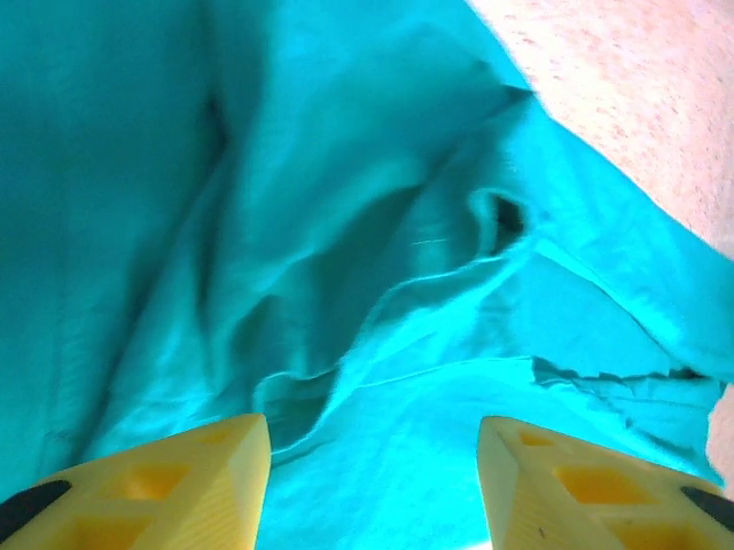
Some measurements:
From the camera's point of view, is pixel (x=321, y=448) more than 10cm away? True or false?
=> true
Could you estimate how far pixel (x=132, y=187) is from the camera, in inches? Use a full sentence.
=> Pixel (x=132, y=187) is at a depth of 4.9in.
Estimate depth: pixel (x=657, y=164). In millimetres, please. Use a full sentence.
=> Pixel (x=657, y=164) sits 325mm from the camera.
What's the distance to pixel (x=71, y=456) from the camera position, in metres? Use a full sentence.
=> The range from the camera to pixel (x=71, y=456) is 0.122m.
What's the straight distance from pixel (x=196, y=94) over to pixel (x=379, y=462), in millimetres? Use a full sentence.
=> The distance separating pixel (x=196, y=94) and pixel (x=379, y=462) is roughly 153mm.
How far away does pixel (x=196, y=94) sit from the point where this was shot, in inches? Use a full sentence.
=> Looking through the camera, pixel (x=196, y=94) is about 5.2in away.
